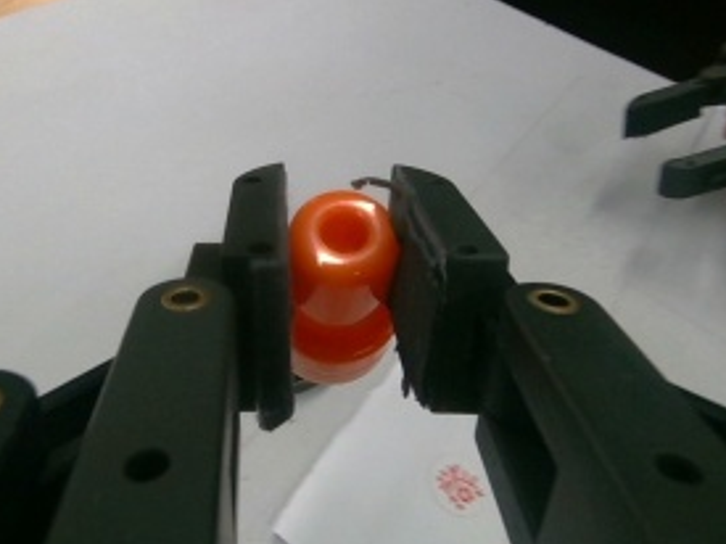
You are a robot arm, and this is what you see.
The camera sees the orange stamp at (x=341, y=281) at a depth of 3.9 in.
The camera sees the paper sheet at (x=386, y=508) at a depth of 8.1 in.
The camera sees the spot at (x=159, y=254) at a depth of 9.8 in.
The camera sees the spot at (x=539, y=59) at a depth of 18.0 in.
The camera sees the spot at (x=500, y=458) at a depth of 3.2 in.
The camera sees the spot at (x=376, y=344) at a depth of 4.3 in.
